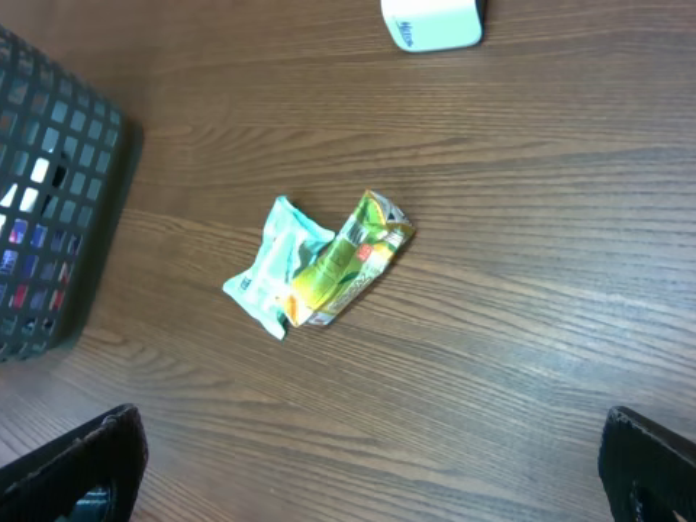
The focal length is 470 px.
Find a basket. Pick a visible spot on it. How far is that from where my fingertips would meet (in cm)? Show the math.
Where the fingertips would meet: at (368, 431), depth ≈ 9.5 cm
Basket: at (23, 145), depth ≈ 51.2 cm
Ahead = object depth - fingertip depth = 51.2 - 9.5 = 41.7 cm
Right of the fingertips ≈ -38.0 cm
Down from the fingertips ≈ -15.9 cm
Distance = √(ahead² + right² + down²) = √(41.7² + (-38.0)² + (-15.9)²) = 58.6 cm
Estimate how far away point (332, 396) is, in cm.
43.9
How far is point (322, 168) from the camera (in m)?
0.502
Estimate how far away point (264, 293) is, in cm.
46.1
